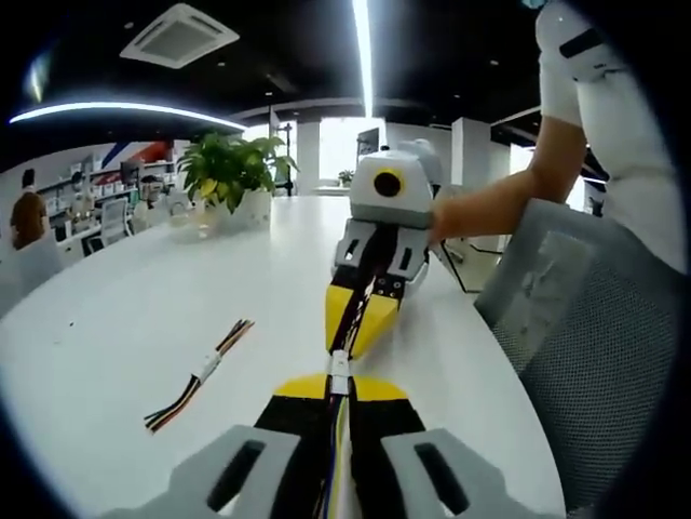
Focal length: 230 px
<question>Compute the depth of the potted plant @ (229, 173) in camera coordinates. Reply in plain English.</question>
<answer>Looks like 55 centimetres.</answer>
<question>Could you estimate how far point (303, 150) is from the camera? Reply in plain English.</question>
<answer>Estimated at 513 centimetres.</answer>
<question>Estimate the distance from the camera to point (285, 337). Reply in plain English.</question>
<answer>Somewhere near 22 centimetres.</answer>
